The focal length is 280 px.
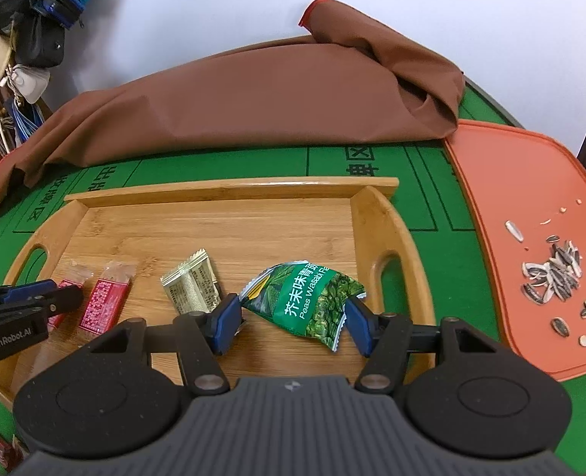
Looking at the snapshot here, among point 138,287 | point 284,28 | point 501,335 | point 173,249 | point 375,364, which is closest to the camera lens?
point 375,364

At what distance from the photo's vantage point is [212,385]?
0.057m

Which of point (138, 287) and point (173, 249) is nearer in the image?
point (138, 287)

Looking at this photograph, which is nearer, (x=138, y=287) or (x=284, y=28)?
(x=138, y=287)

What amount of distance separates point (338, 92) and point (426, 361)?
13.01 inches

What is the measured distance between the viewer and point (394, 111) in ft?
1.028

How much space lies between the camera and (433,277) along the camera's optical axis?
0.202 metres

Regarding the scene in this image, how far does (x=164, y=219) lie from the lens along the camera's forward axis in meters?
0.251

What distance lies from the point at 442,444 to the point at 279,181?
9.13 inches

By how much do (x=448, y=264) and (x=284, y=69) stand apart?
12.75 inches

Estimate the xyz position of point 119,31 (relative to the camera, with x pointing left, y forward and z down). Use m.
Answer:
(0.569, 0.611, -0.672)

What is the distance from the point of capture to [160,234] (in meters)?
0.239

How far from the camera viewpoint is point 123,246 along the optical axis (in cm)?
23.3

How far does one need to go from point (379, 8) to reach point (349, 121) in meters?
0.570

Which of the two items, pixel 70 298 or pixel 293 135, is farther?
pixel 293 135

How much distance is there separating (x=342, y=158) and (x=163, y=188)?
19.6cm

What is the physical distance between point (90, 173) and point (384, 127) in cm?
42.9

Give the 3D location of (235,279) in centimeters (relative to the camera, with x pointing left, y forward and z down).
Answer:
(4.1, 20.3, 3.0)

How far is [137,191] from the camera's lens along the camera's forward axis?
26.0 centimetres

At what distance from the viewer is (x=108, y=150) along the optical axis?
13.53 inches

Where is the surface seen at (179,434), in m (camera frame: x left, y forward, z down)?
(0.021, 0.040, 0.036)

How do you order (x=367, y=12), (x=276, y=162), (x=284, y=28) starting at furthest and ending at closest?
(x=284, y=28) → (x=367, y=12) → (x=276, y=162)

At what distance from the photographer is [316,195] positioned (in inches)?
9.84
